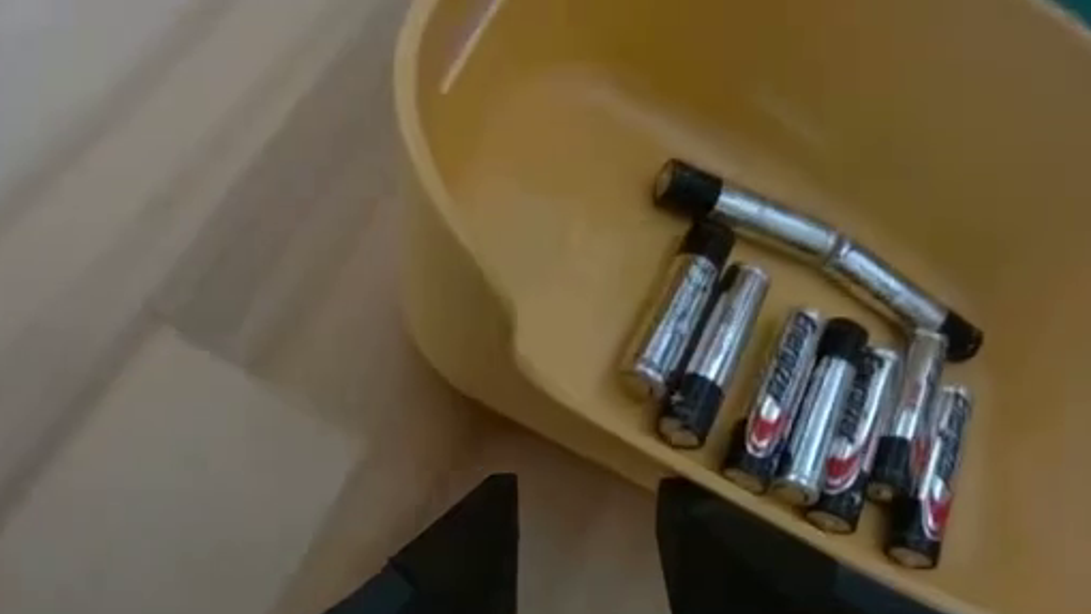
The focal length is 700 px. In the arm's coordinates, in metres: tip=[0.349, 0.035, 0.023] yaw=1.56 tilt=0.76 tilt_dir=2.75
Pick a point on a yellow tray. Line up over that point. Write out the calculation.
Yellow tray: pixel (929, 116)
Going straight down, the gripper lands at: (534, 526)
Gap right in the picture ≈ 0.071 m
Gap up in the picture ≈ 0.080 m
Picture right, in the arm's axes = (cos(yaw), sin(yaw)) = (cos(1.56), sin(1.56)) = (0.011, 1.000)
Picture up, in the arm's axes = (-sin(yaw), cos(yaw)) = (-1.000, 0.011)
Move = gap right · picture right + gap up · picture up = 0.071 · (0.011, 1.000) + 0.080 · (-1.000, 0.011) = (-0.079, 0.072) m
Target = tip + move = (0.349, 0.035) + (-0.079, 0.072) = (0.270, 0.107) m
Distance to move = √((-0.079)² + 0.072²) = 0.107 m
Already lined up (within 0.02 m)? 0.107 ≥ 0.02, so no
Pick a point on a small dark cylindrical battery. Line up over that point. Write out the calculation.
Small dark cylindrical battery: pixel (843, 343)
Going straight down, the gripper lands at: (534, 526)
Gap right in the picture ≈ 0.064 m
Gap up in the picture ≈ 0.039 m
Picture right, in the arm's axes = (cos(yaw), sin(yaw)) = (cos(1.56), sin(1.56)) = (0.011, 1.000)
Picture up, in the arm's axes = (-sin(yaw), cos(yaw)) = (-1.000, 0.011)
Move = gap right · picture right + gap up · picture up = 0.064 · (0.011, 1.000) + 0.039 · (-1.000, 0.011) = (-0.038, 0.064) m
Target = tip + move = (0.349, 0.035) + (-0.038, 0.064) = (0.311, 0.099) m
Distance to move = √((-0.038)² + 0.064²) = 0.074 m
Already lined up (within 0.02 m)? 0.074 ≥ 0.02, so no
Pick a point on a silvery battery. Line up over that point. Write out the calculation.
Silvery battery: pixel (672, 319)
Going straight down, the gripper lands at: (534, 526)
Gap right in the picture ≈ 0.025 m
Gap up in the picture ≈ 0.039 m
Picture right, in the arm's axes = (cos(yaw), sin(yaw)) = (cos(1.56), sin(1.56)) = (0.011, 1.000)
Picture up, in the arm's axes = (-sin(yaw), cos(yaw)) = (-1.000, 0.011)
Move = gap right · picture right + gap up · picture up = 0.025 · (0.011, 1.000) + 0.039 · (-1.000, 0.011) = (-0.039, 0.025) m
Target = tip + move = (0.349, 0.035) + (-0.039, 0.025) = (0.310, 0.060) m
Distance to move = √((-0.039)² + 0.025²) = 0.046 m
Already lined up (within 0.02 m)? 0.046 ≥ 0.02, so no
